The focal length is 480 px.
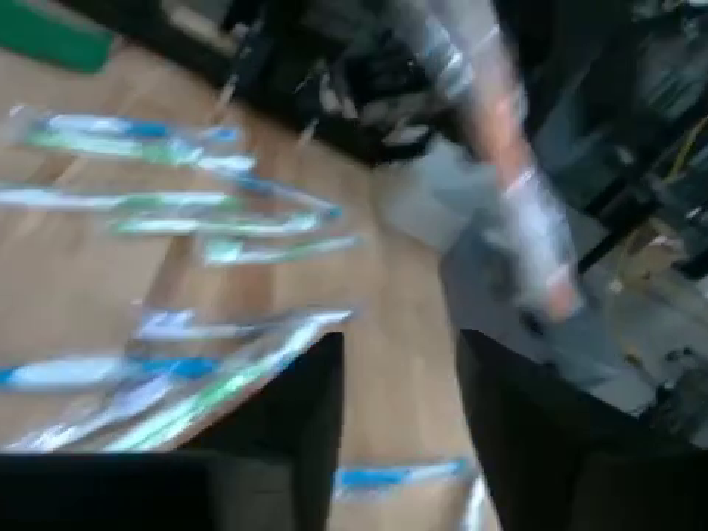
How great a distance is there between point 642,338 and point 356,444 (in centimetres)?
342.8

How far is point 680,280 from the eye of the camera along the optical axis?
4503 millimetres

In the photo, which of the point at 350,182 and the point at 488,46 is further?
the point at 350,182

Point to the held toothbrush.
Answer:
(533, 219)

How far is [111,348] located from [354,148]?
0.436m

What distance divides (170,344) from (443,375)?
0.240 meters

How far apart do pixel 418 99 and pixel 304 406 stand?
18.7cm

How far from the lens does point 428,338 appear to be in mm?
454

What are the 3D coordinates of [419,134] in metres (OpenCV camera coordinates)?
(0.035, -0.069, 0.250)

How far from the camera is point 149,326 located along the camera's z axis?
11.80 inches

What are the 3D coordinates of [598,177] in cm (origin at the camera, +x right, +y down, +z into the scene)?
(225.5, -81.0, 433.5)

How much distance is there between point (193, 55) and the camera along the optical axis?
21.83 inches

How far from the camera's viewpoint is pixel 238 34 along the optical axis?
691 mm

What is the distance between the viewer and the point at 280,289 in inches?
15.42

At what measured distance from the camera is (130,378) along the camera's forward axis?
0.864 feet

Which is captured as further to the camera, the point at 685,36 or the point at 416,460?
the point at 416,460

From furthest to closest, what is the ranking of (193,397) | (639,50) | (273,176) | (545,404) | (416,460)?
(273,176) → (416,460) → (193,397) → (639,50) → (545,404)

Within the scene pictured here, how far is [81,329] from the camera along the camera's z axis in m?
0.276
